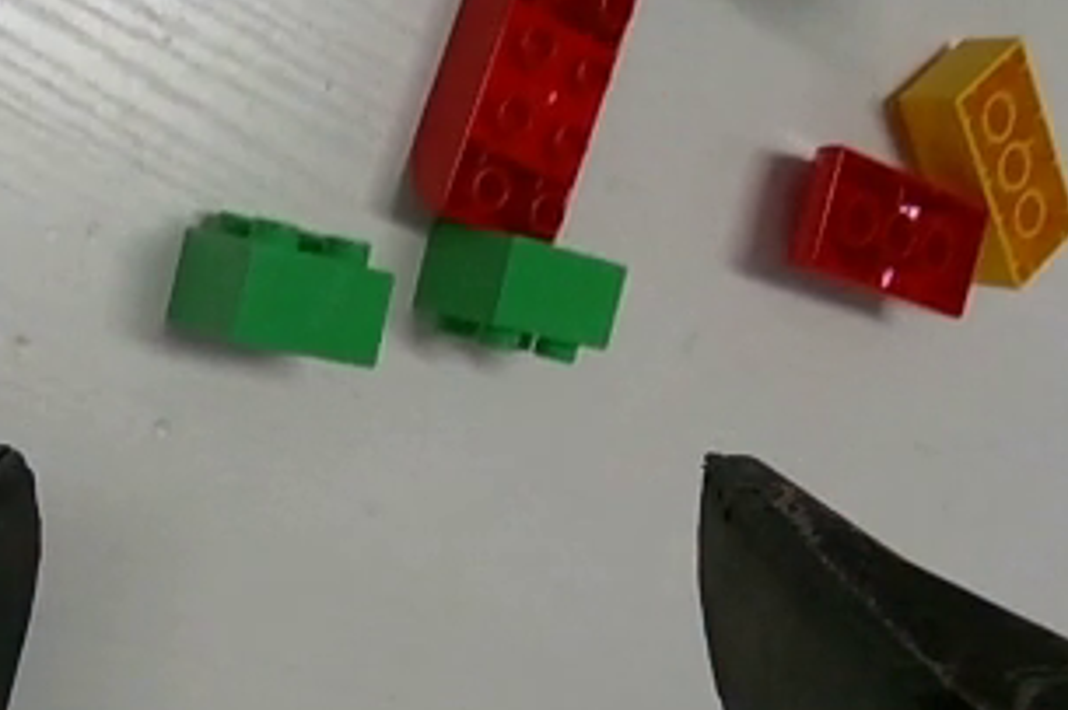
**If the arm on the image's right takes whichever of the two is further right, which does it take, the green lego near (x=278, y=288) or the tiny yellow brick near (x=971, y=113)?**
the tiny yellow brick

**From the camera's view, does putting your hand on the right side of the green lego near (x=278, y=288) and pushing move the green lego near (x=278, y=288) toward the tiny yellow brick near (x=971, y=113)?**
no

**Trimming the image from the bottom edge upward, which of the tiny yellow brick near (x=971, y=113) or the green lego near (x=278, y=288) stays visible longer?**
the tiny yellow brick

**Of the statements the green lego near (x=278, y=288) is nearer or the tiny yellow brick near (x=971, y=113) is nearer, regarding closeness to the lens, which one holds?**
the green lego is nearer

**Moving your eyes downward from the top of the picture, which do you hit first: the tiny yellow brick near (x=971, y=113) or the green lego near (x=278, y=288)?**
the tiny yellow brick

